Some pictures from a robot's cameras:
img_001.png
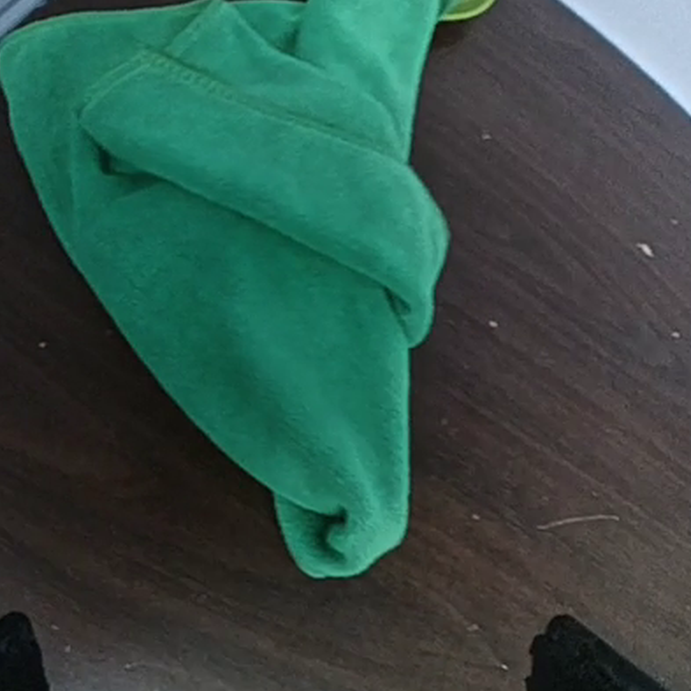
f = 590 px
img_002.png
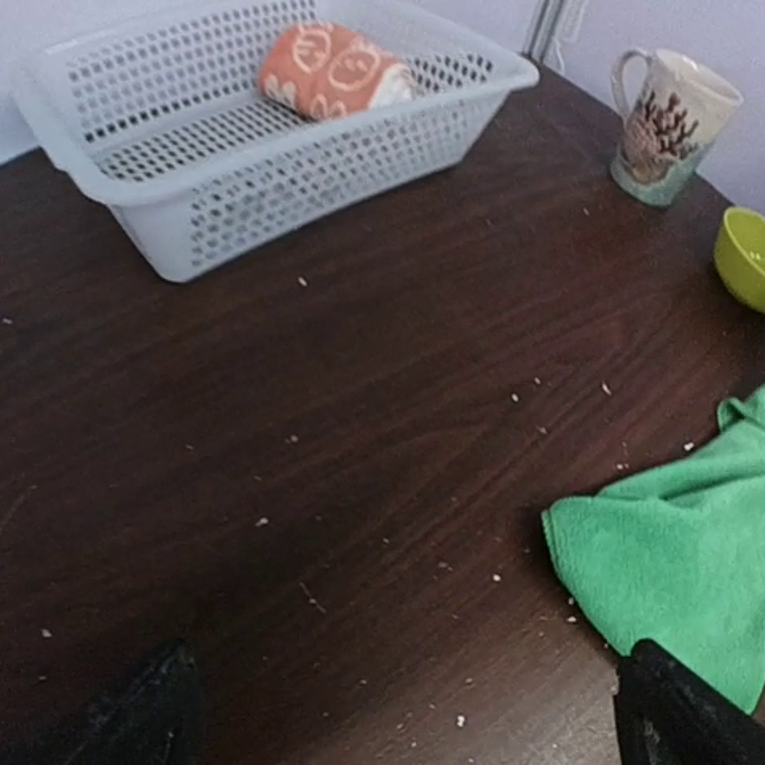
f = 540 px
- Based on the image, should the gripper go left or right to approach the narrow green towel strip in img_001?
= left
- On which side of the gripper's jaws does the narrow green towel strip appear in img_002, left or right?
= right
